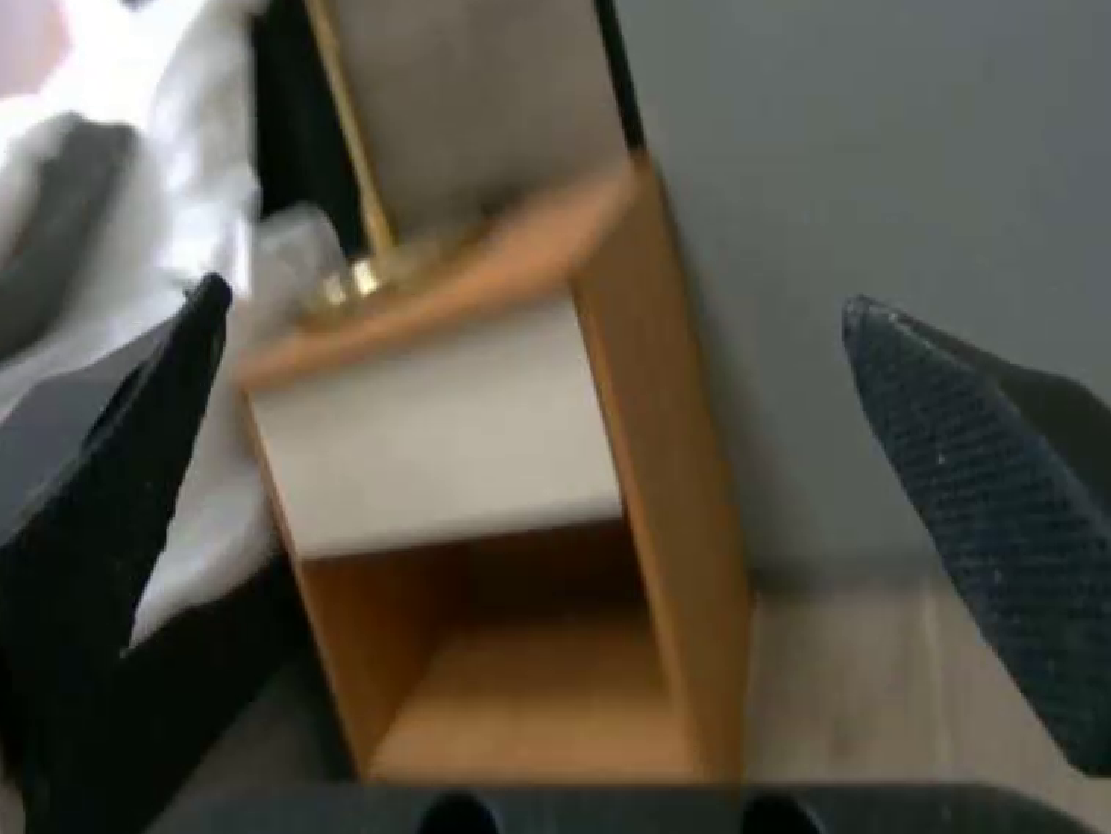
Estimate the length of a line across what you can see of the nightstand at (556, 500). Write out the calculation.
Real span ≈ 48.4 cm
Opposite edges: (293, 562), (724, 461)
Span in pixels = √((724 - 293)² + (562 - 461)²) = 443 px
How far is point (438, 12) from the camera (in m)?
0.851
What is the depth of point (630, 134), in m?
0.797
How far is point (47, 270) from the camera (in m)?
0.715
